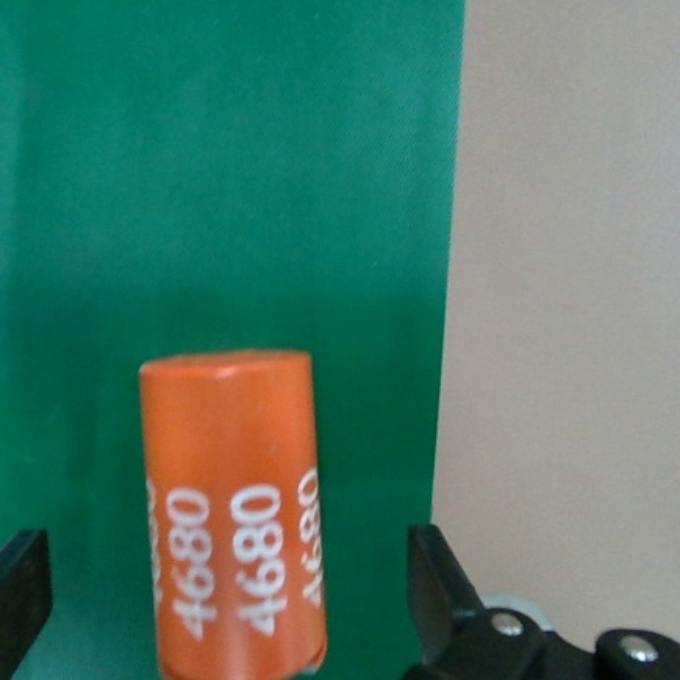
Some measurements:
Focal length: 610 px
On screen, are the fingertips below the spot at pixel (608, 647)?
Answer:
no
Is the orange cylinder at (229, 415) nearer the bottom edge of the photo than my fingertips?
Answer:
no
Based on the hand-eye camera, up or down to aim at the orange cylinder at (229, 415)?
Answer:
up
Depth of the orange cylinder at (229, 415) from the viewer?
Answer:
0.135 m
